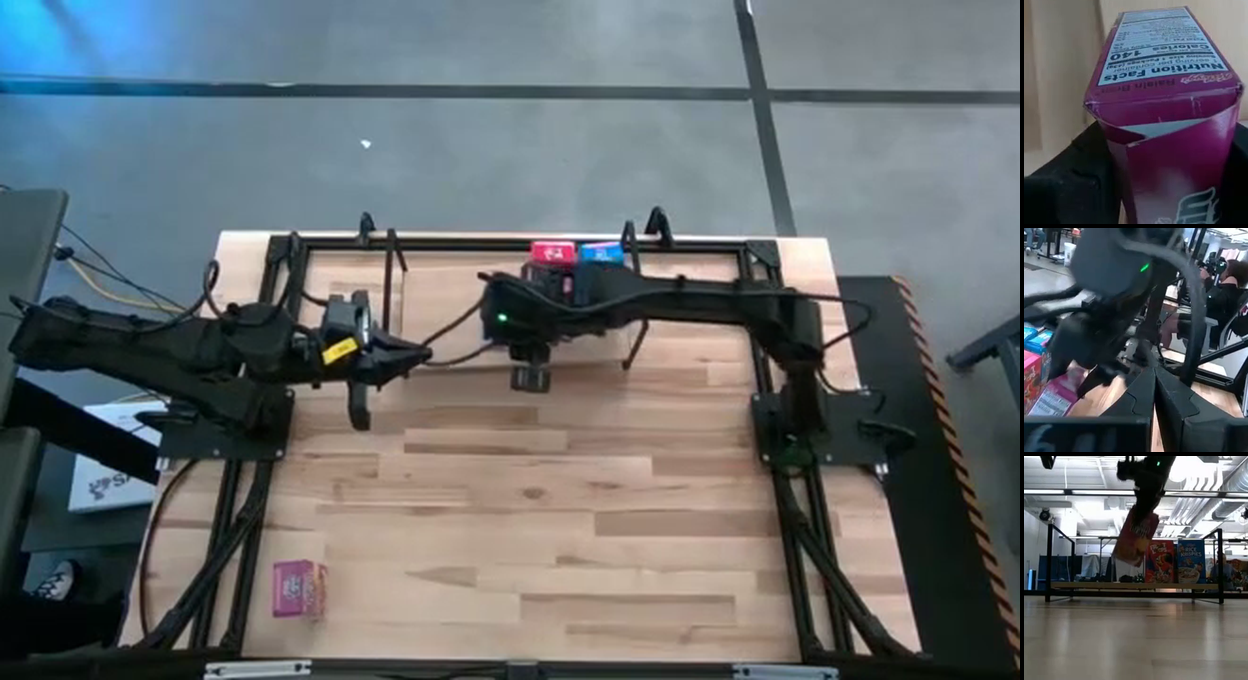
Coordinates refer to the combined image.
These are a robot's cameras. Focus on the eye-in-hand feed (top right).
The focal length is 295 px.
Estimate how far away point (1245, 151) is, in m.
0.071
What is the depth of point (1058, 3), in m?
0.276
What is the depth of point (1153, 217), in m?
0.072
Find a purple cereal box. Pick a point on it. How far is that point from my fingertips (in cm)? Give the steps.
Where the fingertips would meet: pixel (1167, 120), depth ~ 10.9 cm
Purple cereal box: pixel (1161, 100), depth ~ 6.4 cm
Forward = object depth - fingertip depth = 6.4 - 10.9 = -4.5 cm
Right of the fingertips ~ -0.5 cm
Down from the fingertips ~ -1.2 cm
Distance = sqrt(forward**2 + right**2 + down**2) = sqrt((-4.5)**2 + (-0.5)**2 + (-1.2)**2) = 4.7 cm
